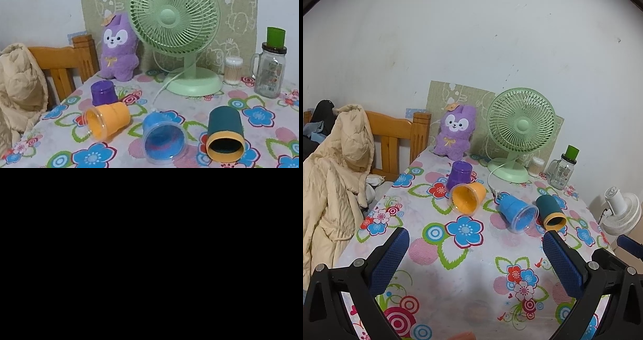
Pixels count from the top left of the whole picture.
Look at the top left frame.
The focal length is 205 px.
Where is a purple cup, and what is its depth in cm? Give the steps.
Pixel: (102, 93)
Opposite edges: (91, 94), (115, 90)
Apparent size = √((115 - 91)² + (94 - 90)²) = 24 px
True size ≈ 5.4 cm
Distance from the camera = focal length × true size / apparent size = 205 × 5.4 / 24 = 46.1 cm
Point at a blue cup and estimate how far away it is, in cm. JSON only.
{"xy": [163, 138], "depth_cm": 38.2}
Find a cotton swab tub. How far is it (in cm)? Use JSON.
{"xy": [233, 70], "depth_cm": 53.8}
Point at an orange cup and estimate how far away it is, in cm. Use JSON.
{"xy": [108, 120], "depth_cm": 38.4}
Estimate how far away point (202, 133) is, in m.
0.396
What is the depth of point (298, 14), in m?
0.427
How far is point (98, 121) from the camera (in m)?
0.419
